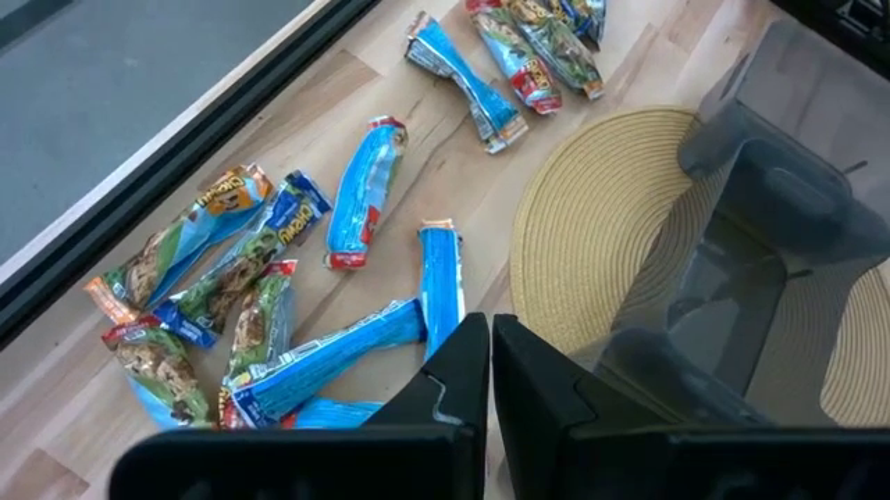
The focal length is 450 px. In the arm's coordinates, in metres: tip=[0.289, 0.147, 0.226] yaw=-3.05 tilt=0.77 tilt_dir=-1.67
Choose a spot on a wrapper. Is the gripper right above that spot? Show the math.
Wrapper: at (134, 285)
Spot straight below the gripper: (407, 405)
Error right in the picture ≈ -0.175 m
Error up in the picture ≈ 0.066 m
Picture right, in the arm's axes = (cos(yaw), sin(yaw)) = (cos(-3.05), sin(-3.05)) = (-0.996, -0.091)
Picture up, in the arm's axes = (-sin(yaw), cos(yaw)) = (0.091, -0.996)
Move = error right × picture right + error up × picture up = -0.175 × (-0.996, -0.091) + 0.066 × (0.091, -0.996) = (0.180, -0.050) m
Goal = tip + move = (0.289, 0.147) + (0.180, -0.050) = (0.469, 0.097) m
Length of the move = √(0.180² + (-0.050)²) = 0.187 m
Lined up (within 0.02 m)? 0.187 ≥ 0.02, so no
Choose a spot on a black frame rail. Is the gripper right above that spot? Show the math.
Black frame rail: at (45, 278)
Spot straight below the gripper: (407, 405)
Error right in the picture ≈ -0.230 m
Error up in the picture ≈ 0.070 m
Picture right, in the arm's axes = (cos(yaw), sin(yaw)) = (cos(-3.05), sin(-3.05)) = (-0.996, -0.091)
Picture up, in the arm's axes = (-sin(yaw), cos(yaw)) = (0.091, -0.996)
Move = error right × picture right + error up × picture up = -0.230 × (-0.996, -0.091) + 0.070 × (0.091, -0.996) = (0.235, -0.049) m
Goal = tip + move = (0.289, 0.147) + (0.235, -0.049) = (0.524, 0.098) m
Length of the move = √(0.235² + (-0.049)²) = 0.240 m
Lined up (within 0.02 m)? 0.240 ≥ 0.02, so no
